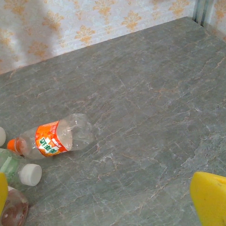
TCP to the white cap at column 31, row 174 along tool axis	13.6 centimetres
